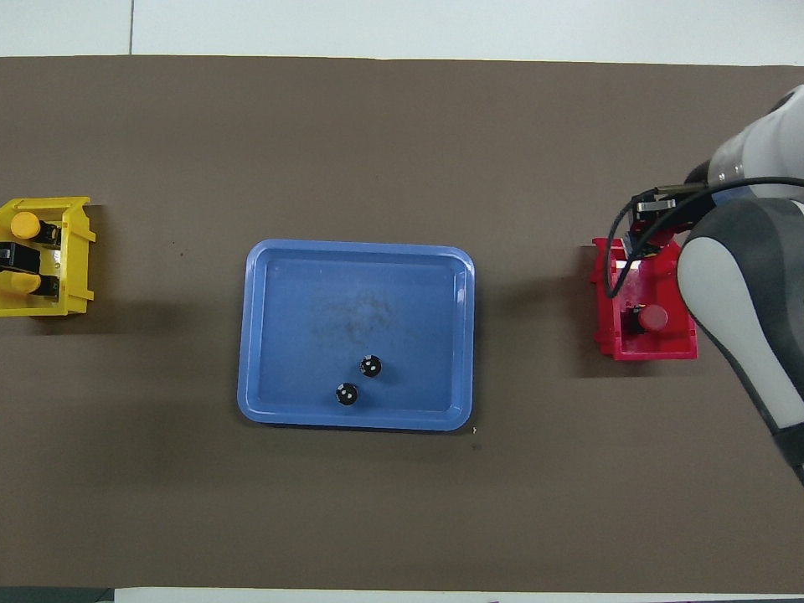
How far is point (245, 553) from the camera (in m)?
0.815
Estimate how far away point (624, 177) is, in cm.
88.0
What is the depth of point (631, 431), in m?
0.838
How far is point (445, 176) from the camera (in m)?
0.881
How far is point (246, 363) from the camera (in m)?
0.823
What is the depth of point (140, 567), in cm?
81.3
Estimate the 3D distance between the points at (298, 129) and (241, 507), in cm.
57.1
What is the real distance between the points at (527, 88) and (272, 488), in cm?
71.7
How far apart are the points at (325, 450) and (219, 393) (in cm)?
17.6
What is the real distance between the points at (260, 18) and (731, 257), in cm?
80.7
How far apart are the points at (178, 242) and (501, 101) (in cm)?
54.2
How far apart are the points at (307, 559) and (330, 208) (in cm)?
51.4
